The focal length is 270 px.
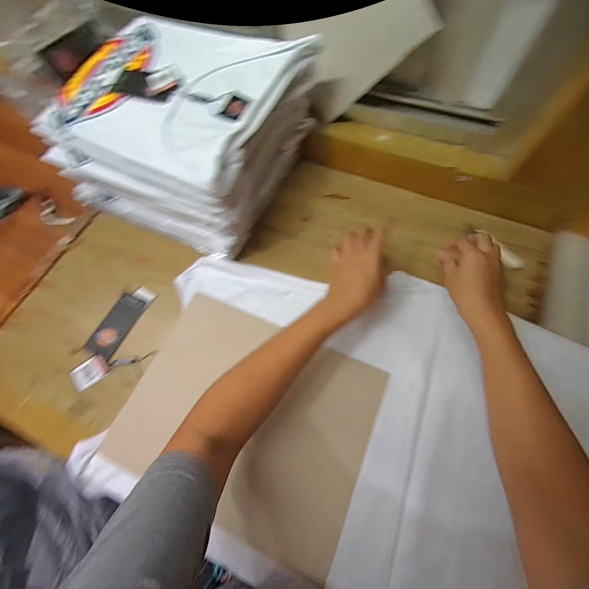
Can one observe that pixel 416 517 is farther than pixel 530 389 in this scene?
Yes

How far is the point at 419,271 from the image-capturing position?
1.450 feet

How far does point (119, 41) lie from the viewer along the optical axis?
0.440 meters

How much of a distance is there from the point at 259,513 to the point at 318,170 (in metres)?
0.538

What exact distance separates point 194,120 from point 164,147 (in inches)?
2.13

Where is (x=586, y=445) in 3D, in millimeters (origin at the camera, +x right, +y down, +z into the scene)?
(385, 199, 360)

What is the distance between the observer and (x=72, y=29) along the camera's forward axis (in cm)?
43.5

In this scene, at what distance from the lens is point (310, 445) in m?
0.366

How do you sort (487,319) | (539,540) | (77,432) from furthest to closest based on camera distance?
(77,432), (487,319), (539,540)

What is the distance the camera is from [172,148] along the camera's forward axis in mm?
350

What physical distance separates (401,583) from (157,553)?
286 mm

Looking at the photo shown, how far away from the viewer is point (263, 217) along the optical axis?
490 millimetres

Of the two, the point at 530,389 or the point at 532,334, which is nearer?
the point at 530,389

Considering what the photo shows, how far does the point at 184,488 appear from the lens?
20.4 centimetres

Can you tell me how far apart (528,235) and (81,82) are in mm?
740

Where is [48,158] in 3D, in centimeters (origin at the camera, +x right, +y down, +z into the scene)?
(-39.0, -21.5, 43.2)

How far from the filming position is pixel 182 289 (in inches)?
17.46

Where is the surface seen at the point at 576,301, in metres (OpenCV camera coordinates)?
(0.433, 0.011, 0.418)

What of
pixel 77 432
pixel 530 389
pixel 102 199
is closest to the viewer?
pixel 530 389

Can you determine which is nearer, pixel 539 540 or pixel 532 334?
pixel 539 540

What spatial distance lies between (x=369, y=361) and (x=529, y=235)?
1.114 feet

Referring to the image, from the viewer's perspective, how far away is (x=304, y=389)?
391 mm

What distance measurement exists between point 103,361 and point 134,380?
6.1 centimetres
